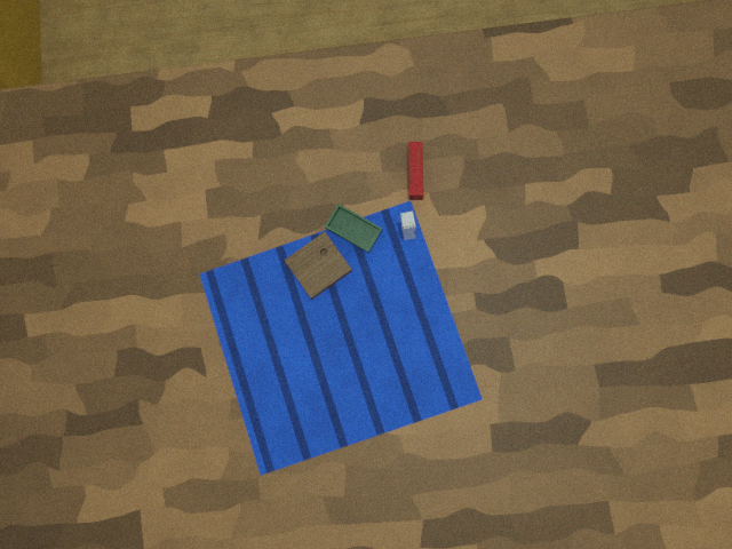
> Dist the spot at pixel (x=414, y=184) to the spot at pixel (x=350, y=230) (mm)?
112
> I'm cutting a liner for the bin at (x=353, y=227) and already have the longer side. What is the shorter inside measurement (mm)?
33
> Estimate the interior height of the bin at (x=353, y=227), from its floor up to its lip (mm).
10
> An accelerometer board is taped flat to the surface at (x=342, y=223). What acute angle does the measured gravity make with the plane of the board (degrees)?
90
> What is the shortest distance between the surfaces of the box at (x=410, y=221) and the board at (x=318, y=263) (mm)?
85
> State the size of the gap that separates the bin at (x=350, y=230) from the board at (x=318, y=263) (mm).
6
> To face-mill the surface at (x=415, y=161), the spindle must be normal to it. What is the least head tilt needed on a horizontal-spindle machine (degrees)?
90
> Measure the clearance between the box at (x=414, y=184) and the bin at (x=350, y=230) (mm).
58
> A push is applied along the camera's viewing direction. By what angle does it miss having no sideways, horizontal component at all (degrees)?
9
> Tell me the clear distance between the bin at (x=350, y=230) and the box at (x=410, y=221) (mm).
28
